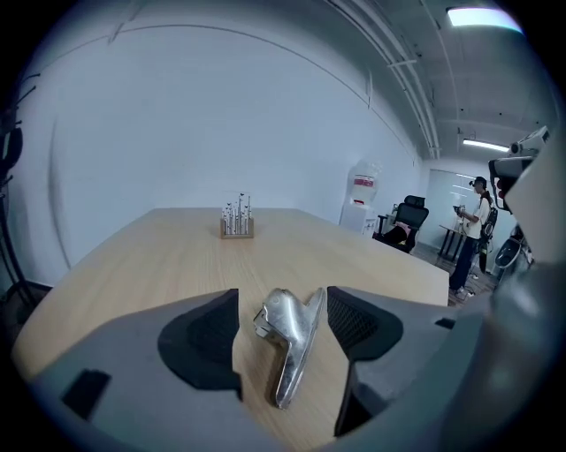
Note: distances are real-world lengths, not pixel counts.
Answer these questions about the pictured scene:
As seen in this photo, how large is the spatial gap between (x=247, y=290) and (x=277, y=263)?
0.358 feet

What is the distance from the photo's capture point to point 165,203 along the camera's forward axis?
2.151 ft

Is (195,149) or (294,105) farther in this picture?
(294,105)

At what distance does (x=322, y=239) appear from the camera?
19.34 inches

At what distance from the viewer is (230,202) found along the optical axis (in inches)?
15.66

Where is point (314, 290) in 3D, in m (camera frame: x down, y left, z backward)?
(0.125, -0.056, -0.230)

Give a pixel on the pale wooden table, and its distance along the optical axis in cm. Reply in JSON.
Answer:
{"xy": [160, 248], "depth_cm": 27.7}

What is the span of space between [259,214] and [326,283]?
1.906ft

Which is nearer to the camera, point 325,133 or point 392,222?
point 325,133

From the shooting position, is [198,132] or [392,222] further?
[392,222]

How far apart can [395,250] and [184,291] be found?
690 millimetres

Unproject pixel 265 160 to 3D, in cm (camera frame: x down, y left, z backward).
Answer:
(-45.1, 13.1, -88.4)

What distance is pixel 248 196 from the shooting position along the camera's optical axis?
42.1 centimetres

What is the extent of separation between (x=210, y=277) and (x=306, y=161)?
42.33 inches

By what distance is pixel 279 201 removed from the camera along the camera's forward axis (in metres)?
1.034

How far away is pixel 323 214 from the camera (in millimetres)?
1309

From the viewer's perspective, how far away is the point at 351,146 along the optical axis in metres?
1.241

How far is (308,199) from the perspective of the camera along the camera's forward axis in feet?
3.817
